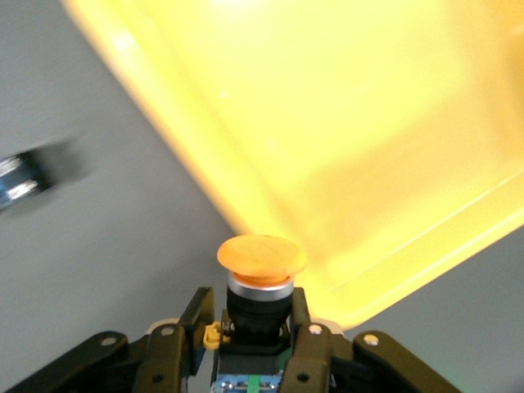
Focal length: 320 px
Input: Assuming the yellow button at (263, 261) stays put, should the yellow tray at (352, 130) be carried down or up in the picture to reach it?
(A) up
(B) down
Output: B
Input: With the yellow button at (263, 261) as the reference, is the yellow tray at (352, 130) to its left or right in the image?
(A) left
(B) right
Output: B
Input: Does the yellow button at (263, 261) have a width below 0.015 m?
(A) Yes
(B) No
Output: B
Input: i need to know: does the yellow tray at (352, 130) go farther from the camera or closer to the camera when it's moved to the yellow button at (263, 261)?
(A) closer
(B) farther
Output: A
